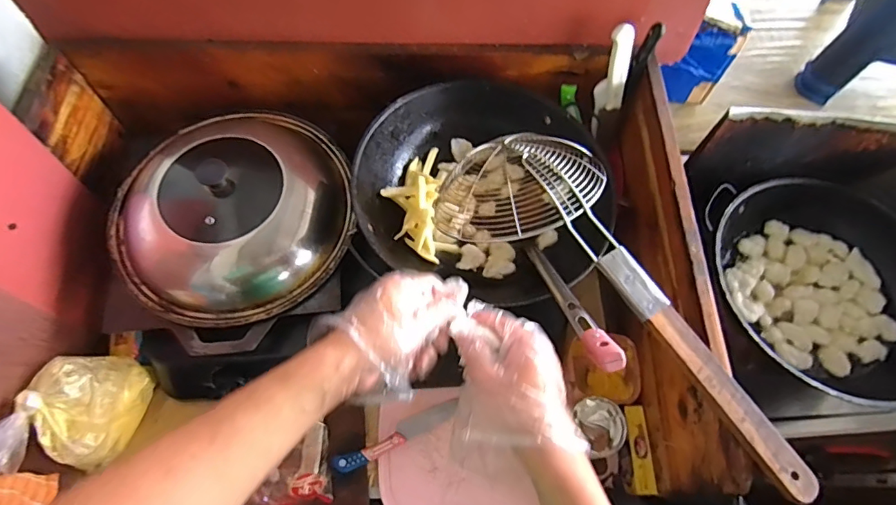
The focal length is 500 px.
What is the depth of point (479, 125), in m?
0.622
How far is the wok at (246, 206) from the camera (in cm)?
67.1
